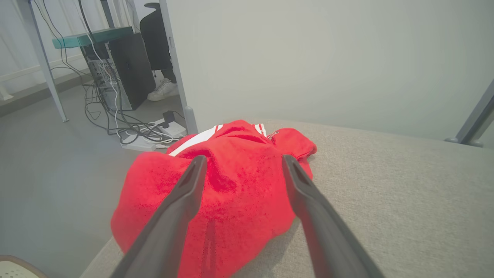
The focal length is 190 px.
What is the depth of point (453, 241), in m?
0.184
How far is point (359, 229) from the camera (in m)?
0.203
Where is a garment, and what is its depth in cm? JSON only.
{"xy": [246, 214], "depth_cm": 13.6}
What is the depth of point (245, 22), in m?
0.556
